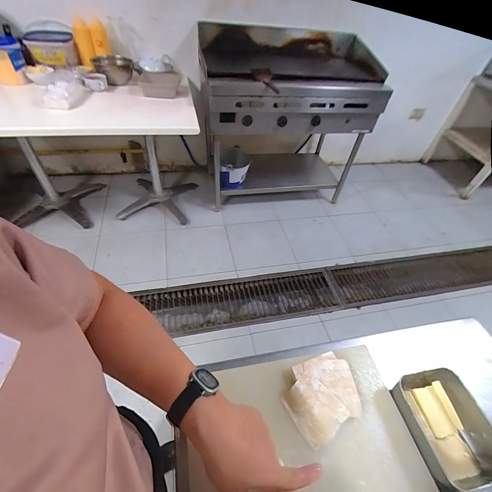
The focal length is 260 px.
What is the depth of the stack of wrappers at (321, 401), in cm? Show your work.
Opposite edges: (293, 365), (333, 438)
Physical size ≈ 12.2 cm
Size in pixels = sqrt((333 - 293)^2 + (438 - 365)^2) = 83 px
Distance from the camera = focal length * physical size / size in pixels = 260 * 12.2 / 83 = 38.2 cm
